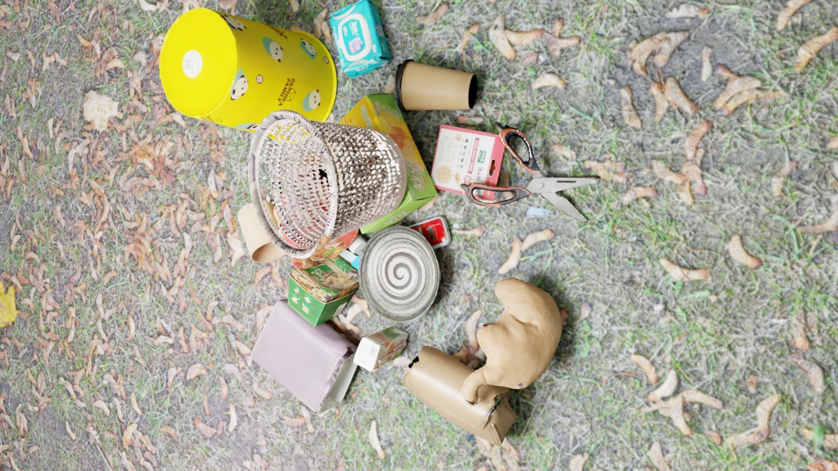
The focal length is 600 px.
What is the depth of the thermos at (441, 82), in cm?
105.2
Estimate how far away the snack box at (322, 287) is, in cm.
117.6
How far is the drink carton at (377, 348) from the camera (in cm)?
110.5
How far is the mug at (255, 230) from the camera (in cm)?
122.4
